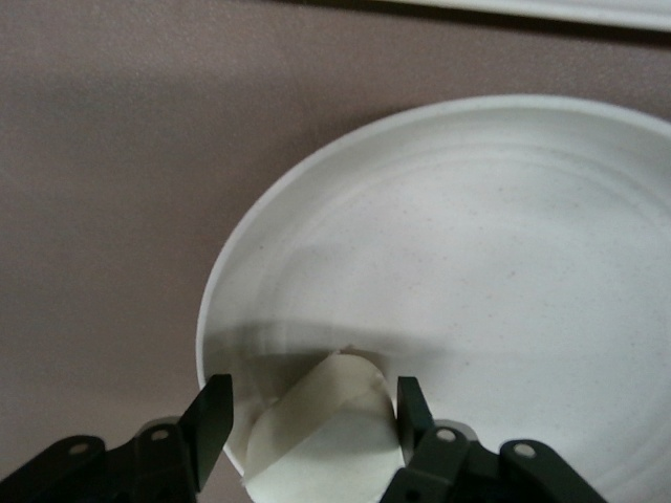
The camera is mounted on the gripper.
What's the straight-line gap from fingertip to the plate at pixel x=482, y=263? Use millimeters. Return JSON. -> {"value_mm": 88}
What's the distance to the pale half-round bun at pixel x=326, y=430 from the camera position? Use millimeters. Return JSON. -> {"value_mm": 132}
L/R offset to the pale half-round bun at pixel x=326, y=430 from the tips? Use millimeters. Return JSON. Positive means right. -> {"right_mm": 6}
